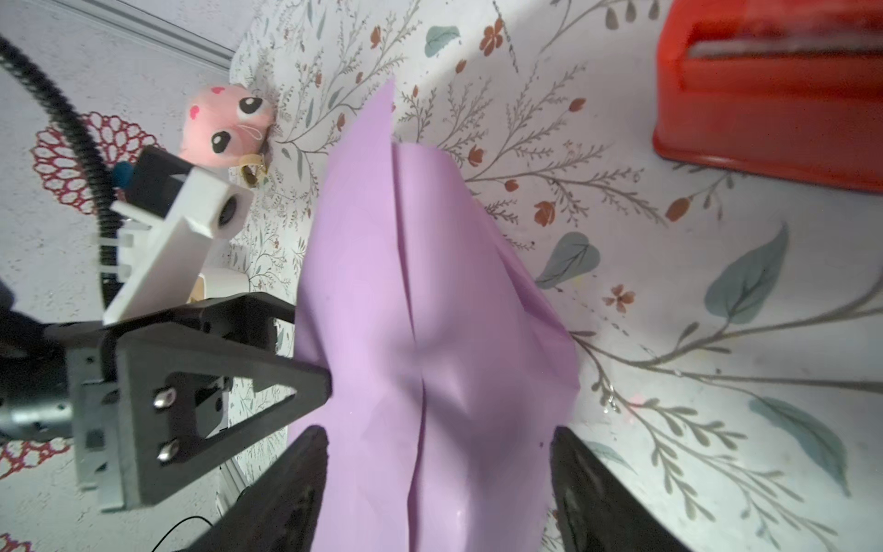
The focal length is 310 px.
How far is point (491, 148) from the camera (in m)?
0.17
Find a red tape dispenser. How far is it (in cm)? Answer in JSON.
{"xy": [771, 70], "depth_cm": 5.7}
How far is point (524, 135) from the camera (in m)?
0.16
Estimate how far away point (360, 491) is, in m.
0.13
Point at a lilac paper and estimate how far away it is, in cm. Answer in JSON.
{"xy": [430, 324], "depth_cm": 10.9}
